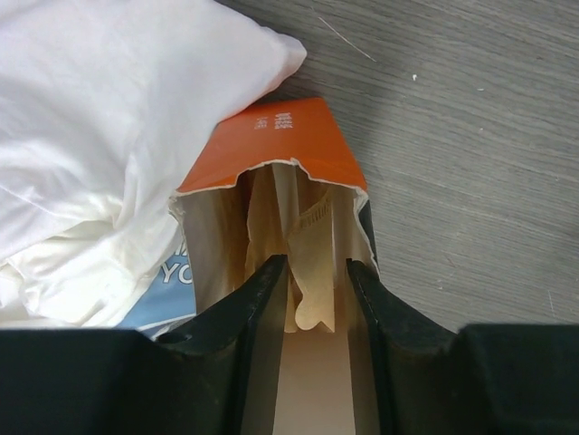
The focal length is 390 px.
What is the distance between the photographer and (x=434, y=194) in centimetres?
23.7

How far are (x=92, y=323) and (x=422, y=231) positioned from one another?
8.20 inches

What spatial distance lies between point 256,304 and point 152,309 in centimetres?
15.9

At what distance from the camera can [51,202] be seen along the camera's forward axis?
0.192 meters

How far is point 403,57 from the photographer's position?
0.204 metres

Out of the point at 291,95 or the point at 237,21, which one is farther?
the point at 291,95

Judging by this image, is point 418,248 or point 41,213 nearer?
point 41,213

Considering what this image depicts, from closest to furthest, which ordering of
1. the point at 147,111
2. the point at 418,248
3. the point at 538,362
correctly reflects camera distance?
the point at 538,362
the point at 147,111
the point at 418,248

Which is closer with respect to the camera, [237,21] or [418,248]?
[237,21]

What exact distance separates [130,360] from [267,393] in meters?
0.069

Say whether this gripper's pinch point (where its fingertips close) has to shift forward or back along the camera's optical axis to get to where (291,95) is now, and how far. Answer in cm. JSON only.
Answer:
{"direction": "forward", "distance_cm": 7.2}

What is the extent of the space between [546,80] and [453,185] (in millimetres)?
74

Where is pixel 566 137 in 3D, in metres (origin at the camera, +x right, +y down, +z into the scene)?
(0.158, -0.046, 0.210)

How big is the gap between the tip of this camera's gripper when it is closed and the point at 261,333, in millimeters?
67

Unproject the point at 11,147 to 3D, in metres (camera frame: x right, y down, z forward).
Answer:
(-0.129, -0.033, 0.191)

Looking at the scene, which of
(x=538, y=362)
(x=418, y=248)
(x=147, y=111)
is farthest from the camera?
(x=418, y=248)

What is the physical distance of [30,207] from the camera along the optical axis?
0.192 meters

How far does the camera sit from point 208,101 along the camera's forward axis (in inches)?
8.26

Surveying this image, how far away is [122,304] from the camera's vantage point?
0.733 ft

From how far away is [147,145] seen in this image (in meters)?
0.209

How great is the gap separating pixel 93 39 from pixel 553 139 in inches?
9.97

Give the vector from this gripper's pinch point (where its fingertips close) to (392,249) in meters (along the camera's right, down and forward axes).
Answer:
(0.060, 0.003, 0.110)

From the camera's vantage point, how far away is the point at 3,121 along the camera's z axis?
194 millimetres

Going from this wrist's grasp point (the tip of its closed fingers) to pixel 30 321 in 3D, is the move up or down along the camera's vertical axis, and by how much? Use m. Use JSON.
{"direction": "down", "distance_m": 0.047}

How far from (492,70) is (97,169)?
211 millimetres

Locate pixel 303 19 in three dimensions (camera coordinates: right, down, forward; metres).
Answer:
(0.008, -0.103, 0.203)

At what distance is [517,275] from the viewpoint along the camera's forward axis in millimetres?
255
